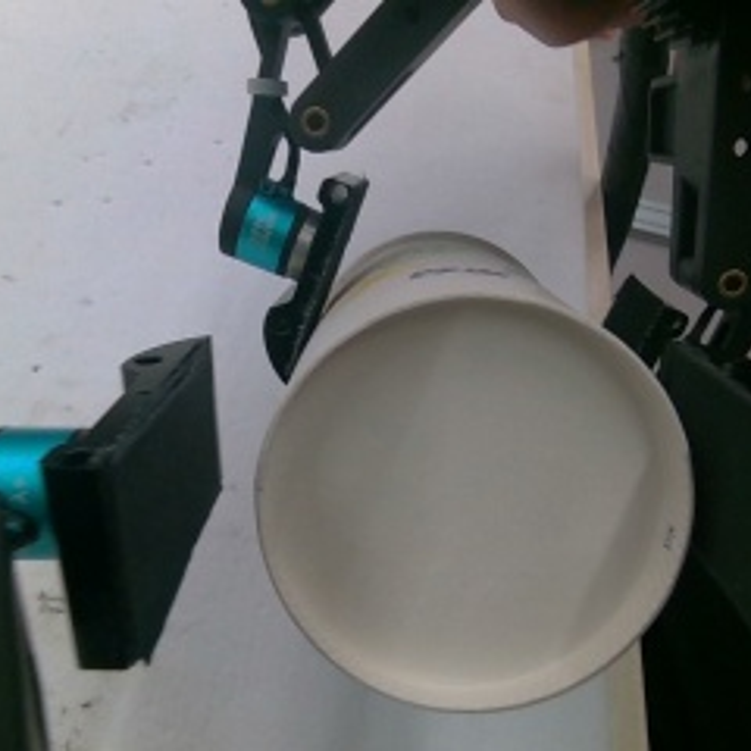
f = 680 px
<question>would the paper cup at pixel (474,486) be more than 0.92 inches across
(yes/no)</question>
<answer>yes</answer>
